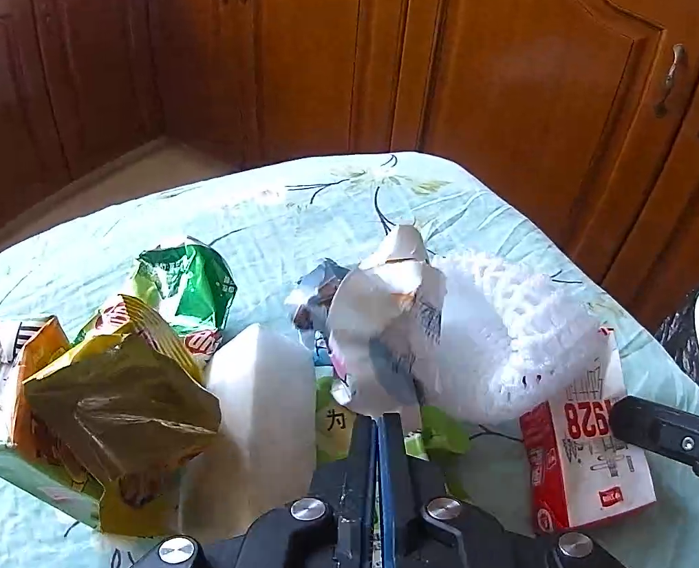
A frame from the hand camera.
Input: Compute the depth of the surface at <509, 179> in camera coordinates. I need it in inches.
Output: That's 25.4 in.
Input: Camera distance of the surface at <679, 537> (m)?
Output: Around 0.126 m.
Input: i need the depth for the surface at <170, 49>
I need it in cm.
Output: Somewhere near 101.9 cm.
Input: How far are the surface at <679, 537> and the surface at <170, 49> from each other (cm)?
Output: ~137.6 cm
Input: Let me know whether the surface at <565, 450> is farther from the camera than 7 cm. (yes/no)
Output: yes
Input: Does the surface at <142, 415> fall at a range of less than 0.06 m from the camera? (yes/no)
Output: no
